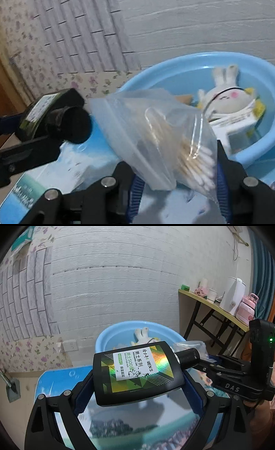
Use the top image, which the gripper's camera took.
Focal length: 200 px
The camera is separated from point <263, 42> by 53 cm.
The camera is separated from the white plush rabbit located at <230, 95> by 26 cm.
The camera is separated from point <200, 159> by 10 cm.
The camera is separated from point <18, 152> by 11 cm.
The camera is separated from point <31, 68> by 135 cm.
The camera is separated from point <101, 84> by 106 cm.
